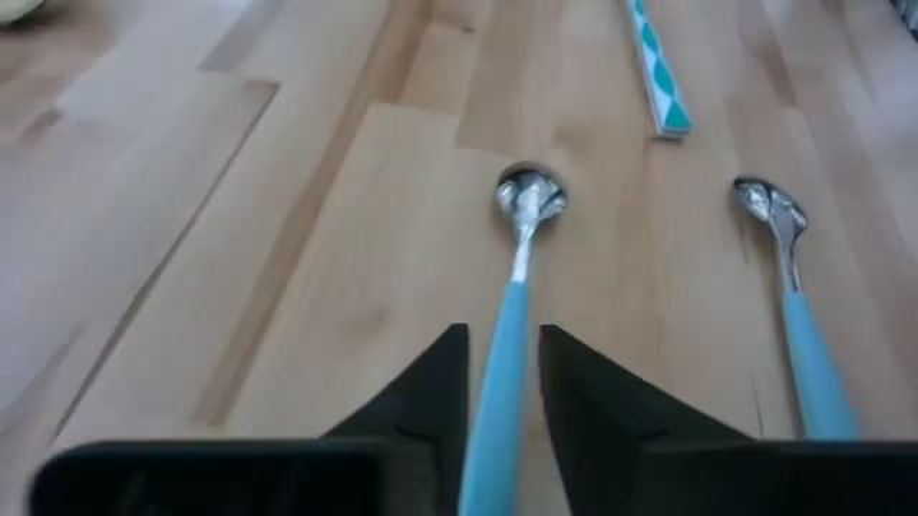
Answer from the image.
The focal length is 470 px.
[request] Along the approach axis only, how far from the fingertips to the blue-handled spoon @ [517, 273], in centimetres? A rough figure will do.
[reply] 6 centimetres
